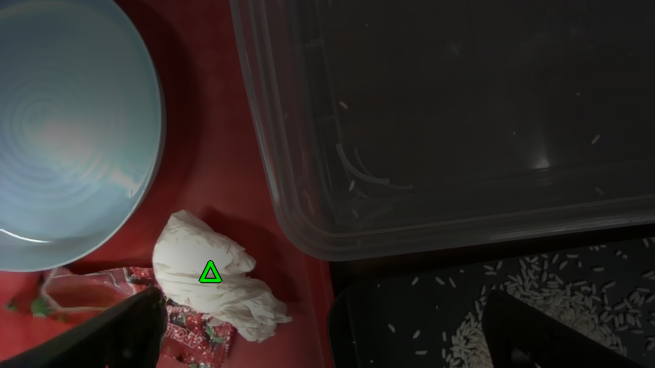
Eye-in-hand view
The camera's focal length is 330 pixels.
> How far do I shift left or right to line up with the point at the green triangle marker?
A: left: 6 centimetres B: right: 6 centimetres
A
